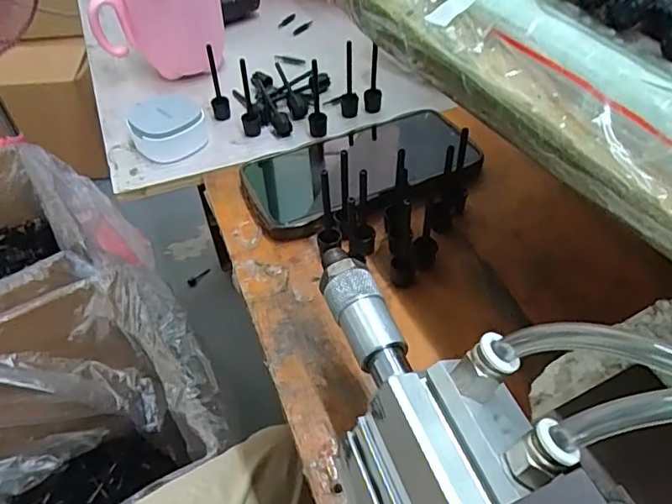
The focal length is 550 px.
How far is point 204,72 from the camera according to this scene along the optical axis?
51.5 centimetres

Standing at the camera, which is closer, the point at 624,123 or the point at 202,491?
the point at 624,123

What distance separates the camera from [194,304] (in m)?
1.24

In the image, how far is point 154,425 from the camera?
2.430 feet

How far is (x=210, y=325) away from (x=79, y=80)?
0.66 meters

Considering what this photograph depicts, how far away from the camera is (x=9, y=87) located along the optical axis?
52.85 inches

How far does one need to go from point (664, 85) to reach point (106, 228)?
0.94m

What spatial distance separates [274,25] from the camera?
1.908 ft

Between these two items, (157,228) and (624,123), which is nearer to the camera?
(624,123)

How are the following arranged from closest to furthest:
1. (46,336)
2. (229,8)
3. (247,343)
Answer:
(229,8) < (46,336) < (247,343)

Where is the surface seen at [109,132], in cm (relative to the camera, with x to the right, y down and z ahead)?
(-18.6, -9.9, 45.1)

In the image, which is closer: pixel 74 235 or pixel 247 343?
pixel 74 235

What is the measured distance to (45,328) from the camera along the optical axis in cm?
68.7

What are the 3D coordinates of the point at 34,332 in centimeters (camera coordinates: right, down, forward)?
(-37.6, 10.0, 68.1)

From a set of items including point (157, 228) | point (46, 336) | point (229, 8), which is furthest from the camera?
point (157, 228)

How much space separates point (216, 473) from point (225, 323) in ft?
2.53

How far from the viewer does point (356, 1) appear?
0.961 ft

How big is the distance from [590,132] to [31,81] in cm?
144.2

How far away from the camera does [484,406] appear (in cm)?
17.8

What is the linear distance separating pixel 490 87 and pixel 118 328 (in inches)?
24.83

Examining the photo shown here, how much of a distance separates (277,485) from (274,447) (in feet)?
0.12

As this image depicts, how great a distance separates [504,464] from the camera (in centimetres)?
16.4

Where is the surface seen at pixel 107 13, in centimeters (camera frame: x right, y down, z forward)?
(-25.0, -26.2, 60.0)
